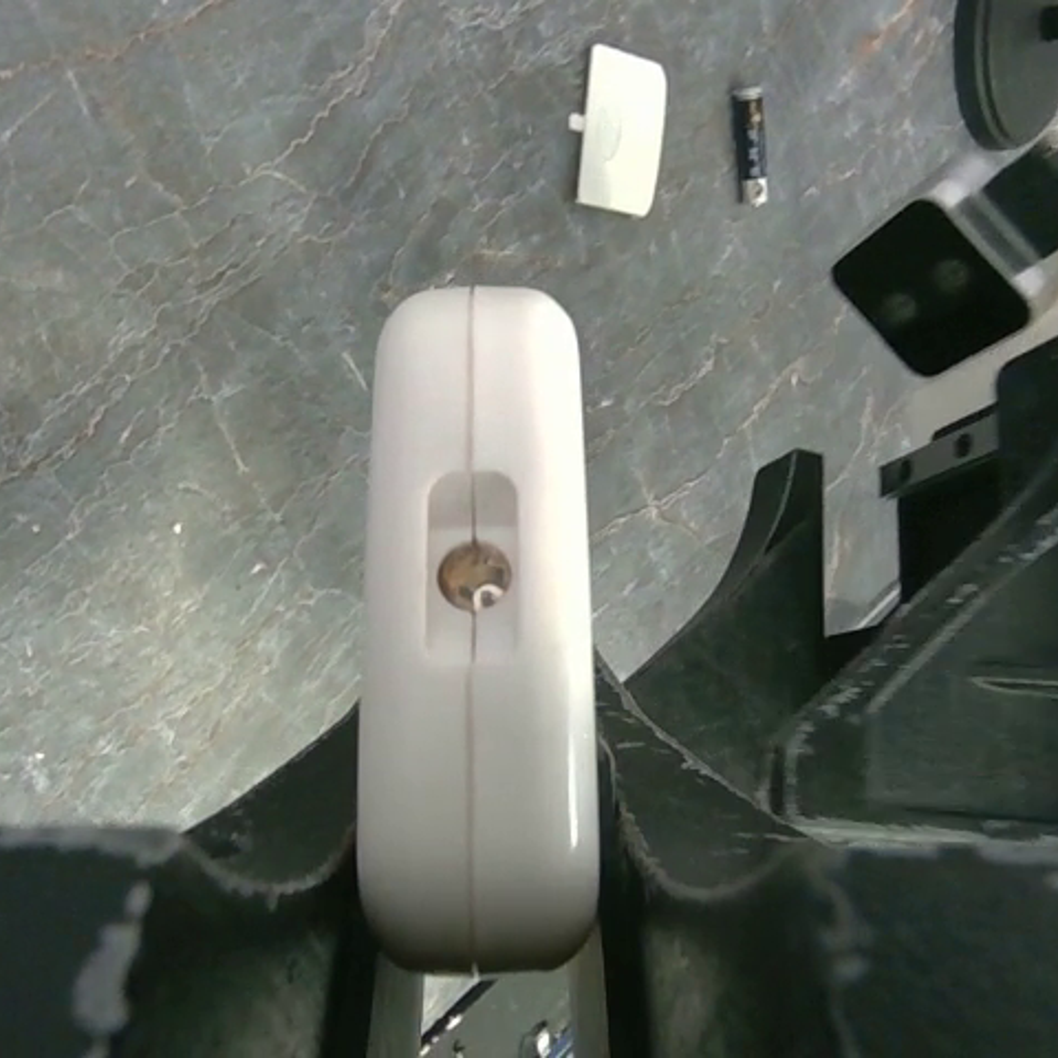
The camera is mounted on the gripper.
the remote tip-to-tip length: 5.4 cm
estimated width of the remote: 1.8 cm
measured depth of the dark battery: 35.6 cm
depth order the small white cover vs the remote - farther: The small white cover
